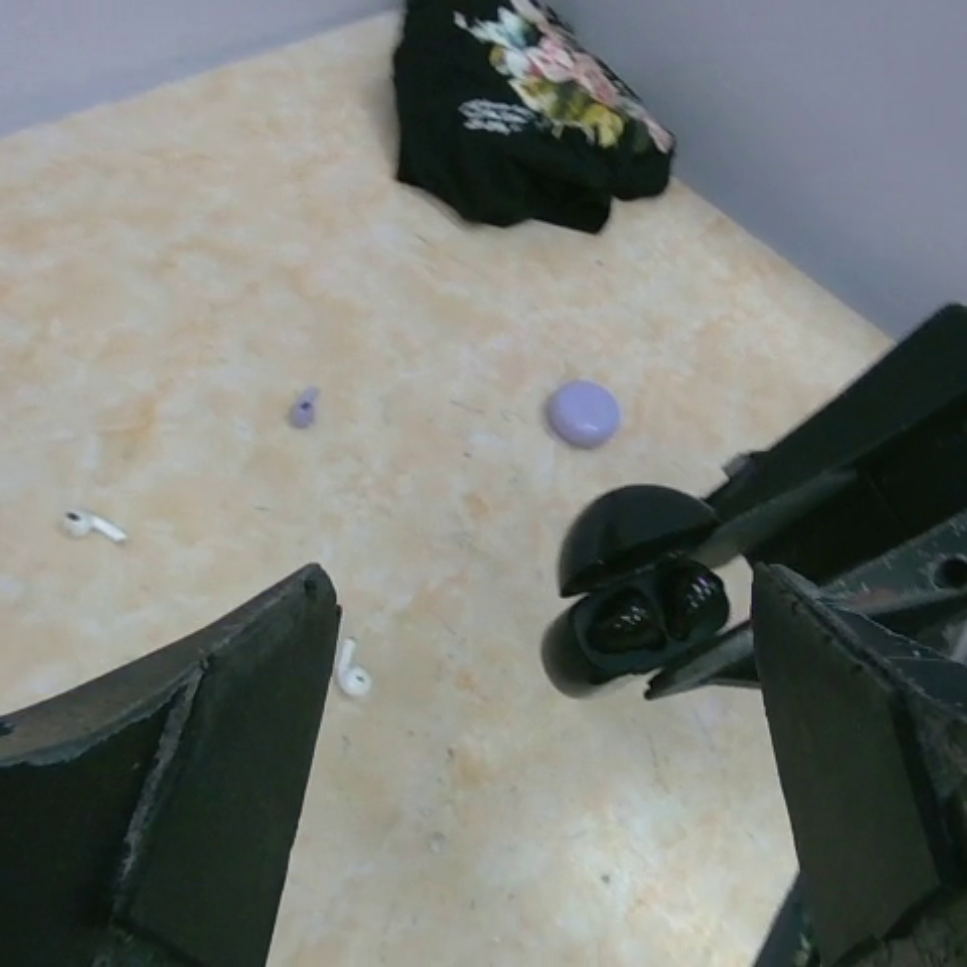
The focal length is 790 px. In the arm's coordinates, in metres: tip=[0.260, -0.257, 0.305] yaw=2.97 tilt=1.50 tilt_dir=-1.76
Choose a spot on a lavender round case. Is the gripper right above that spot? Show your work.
Lavender round case: at (585, 416)
Where the gripper would land: (401, 862)
Gap right in the picture ~ 0.092 m
Gap up in the picture ~ 0.279 m
Picture right, in the arm's axes = (cos(yaw), sin(yaw)) = (cos(2.97), sin(2.97)) = (-0.985, 0.171)
Picture up, in the arm's axes = (-sin(yaw), cos(yaw)) = (-0.171, -0.985)
Move = gap right * picture right + gap up * picture up = 0.092 * (-0.985, 0.171) + 0.279 * (-0.171, -0.985) = (-0.138, -0.259) m
New position = tip + move = (0.260, -0.257) + (-0.138, -0.259) = (0.122, -0.516) m
Distance to move = sqrt((-0.138)**2 + (-0.259)**2) = 0.293 m
Lined up (within 0.02 m)? 0.293 >= 0.02, so no
